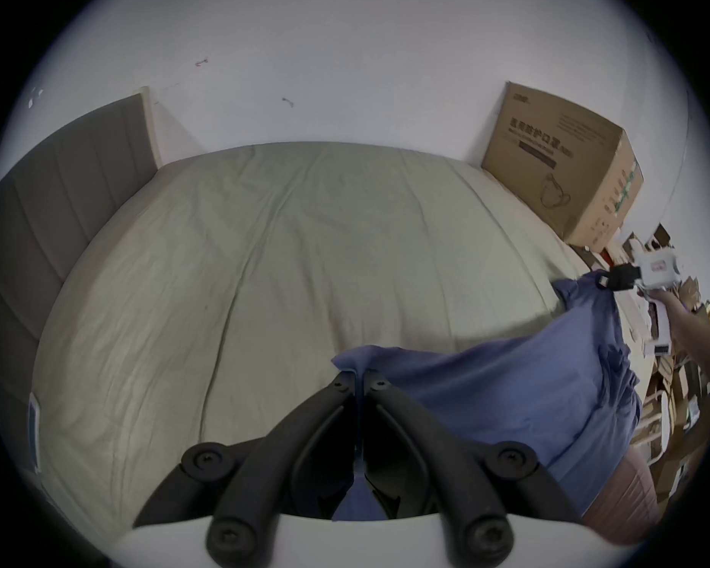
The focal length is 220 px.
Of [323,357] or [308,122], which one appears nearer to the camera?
[323,357]

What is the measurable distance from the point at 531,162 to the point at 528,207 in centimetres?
19.6

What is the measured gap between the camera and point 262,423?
0.16 meters

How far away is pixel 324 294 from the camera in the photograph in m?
0.26

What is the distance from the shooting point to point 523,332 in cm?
24.8

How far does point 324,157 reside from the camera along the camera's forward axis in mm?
580

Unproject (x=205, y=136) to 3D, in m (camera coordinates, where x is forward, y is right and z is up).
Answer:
(0.586, -0.593, 0.578)

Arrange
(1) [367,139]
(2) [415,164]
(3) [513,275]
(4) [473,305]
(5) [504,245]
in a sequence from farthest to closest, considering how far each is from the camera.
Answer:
(1) [367,139], (2) [415,164], (5) [504,245], (3) [513,275], (4) [473,305]

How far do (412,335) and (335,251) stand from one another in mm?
157

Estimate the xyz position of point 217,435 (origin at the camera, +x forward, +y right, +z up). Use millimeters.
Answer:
(140, -125, -138)

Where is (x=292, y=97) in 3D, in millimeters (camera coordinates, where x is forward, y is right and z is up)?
(572, -227, 674)

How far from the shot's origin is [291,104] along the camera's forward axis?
59.0 cm

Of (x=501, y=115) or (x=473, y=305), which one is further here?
(x=501, y=115)

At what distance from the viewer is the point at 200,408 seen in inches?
5.97

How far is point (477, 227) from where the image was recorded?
1.363ft

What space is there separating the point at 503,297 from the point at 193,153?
1.10 m

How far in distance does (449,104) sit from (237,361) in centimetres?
108.0

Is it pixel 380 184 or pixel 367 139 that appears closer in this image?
pixel 380 184

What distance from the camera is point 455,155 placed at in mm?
838

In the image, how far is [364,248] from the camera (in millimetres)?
319

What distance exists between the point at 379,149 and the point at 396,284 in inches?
26.00

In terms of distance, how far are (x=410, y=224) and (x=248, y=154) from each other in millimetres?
594

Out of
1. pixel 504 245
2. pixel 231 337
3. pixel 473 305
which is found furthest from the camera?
pixel 504 245
